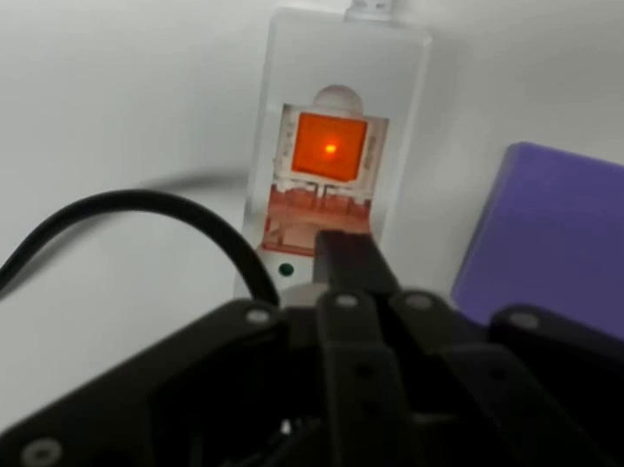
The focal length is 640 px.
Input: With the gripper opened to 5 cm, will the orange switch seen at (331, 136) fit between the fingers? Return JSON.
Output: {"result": true}
